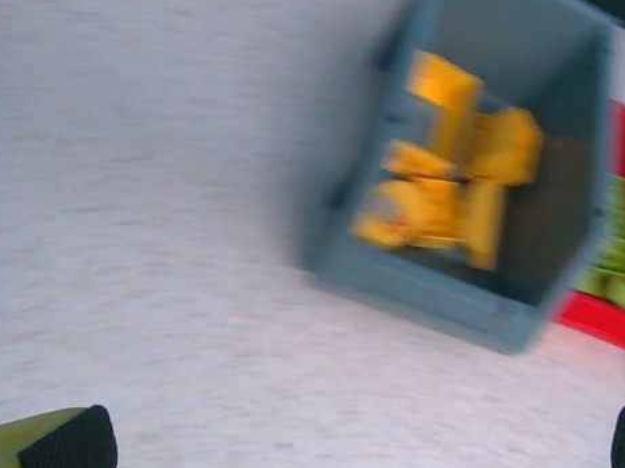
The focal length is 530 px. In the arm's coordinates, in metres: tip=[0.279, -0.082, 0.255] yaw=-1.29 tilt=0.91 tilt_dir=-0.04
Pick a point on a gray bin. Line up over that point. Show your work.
Gray bin: pixel (533, 41)
Where the gripper would land: (208, 444)
Gap right in the picture: about 0.206 m
Gap up in the picture: about 0.298 m
Picture right, in the arm's axes = (cos(yaw), sin(yaw)) = (cos(-1.29), sin(-1.29)) = (0.277, -0.961)
Picture up, in the arm's axes = (-sin(yaw), cos(yaw)) = (0.961, 0.277)
Move = gap right * picture right + gap up * picture up = 0.206 * (0.277, -0.961) + 0.298 * (0.961, 0.277) = (0.343, -0.115) m
New position = tip + move = (0.279, -0.082) + (0.343, -0.115) = (0.622, -0.197) m
Length of the move = sqrt(0.343^2 + (-0.115)^2) = 0.362 m
Lined up before moving (within 0.02 m)? 0.362 >= 0.02, so no
